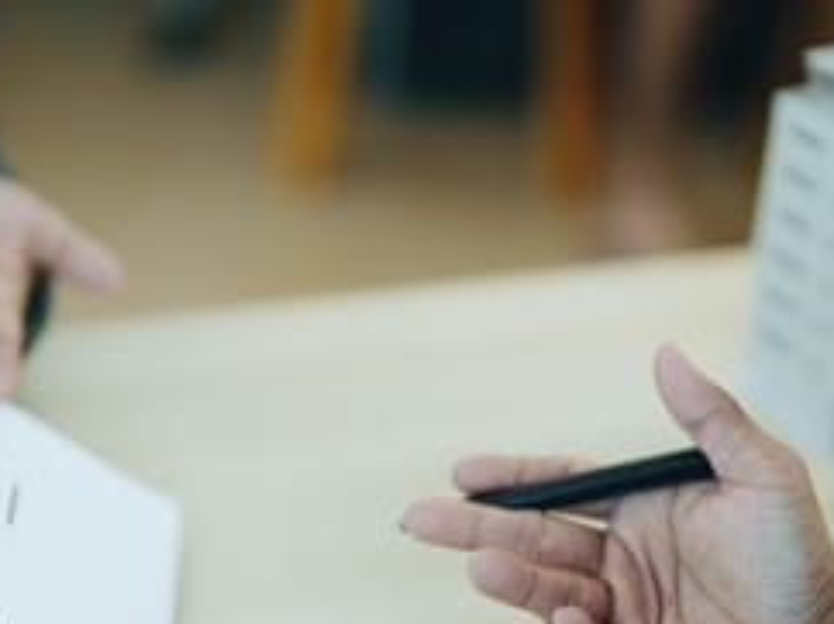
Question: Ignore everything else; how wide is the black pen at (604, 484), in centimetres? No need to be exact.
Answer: 1 cm.

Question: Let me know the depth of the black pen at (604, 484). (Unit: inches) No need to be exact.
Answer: 47 in.

